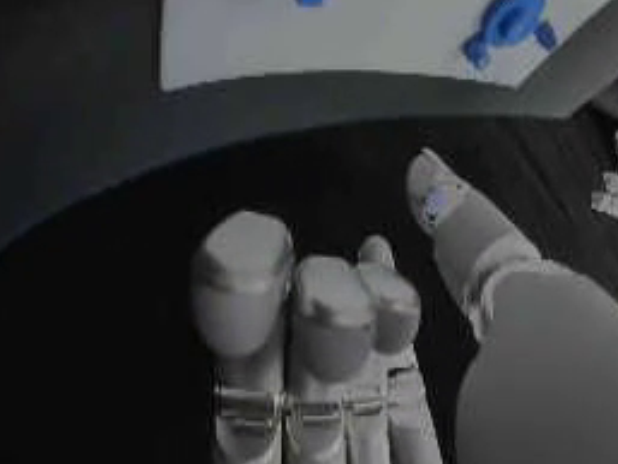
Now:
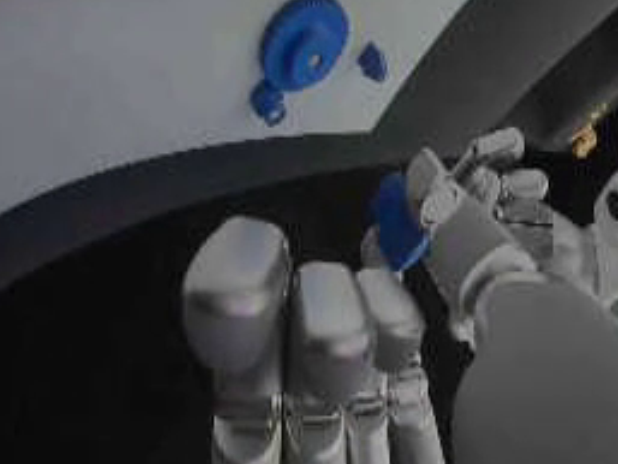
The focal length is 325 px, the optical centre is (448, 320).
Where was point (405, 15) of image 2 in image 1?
[574, 4]
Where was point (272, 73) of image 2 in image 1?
[490, 31]
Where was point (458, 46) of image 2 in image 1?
[595, 29]
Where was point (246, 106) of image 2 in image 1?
[458, 51]
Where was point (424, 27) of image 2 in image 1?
[582, 14]
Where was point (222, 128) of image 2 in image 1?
[435, 62]
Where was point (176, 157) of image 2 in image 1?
[392, 75]
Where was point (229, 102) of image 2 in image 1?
[449, 43]
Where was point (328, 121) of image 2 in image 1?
[496, 73]
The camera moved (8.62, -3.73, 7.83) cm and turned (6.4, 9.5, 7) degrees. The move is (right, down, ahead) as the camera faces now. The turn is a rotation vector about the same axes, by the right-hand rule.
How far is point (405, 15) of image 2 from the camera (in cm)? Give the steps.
In image 1: (574, 4)
Lens distortion: too large to triangulate
Estimated depth ≈ 21.8 cm
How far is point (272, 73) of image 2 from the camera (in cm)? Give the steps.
In image 1: (490, 31)
Lens distortion: too large to triangulate
Estimated depth ≈ 16.6 cm
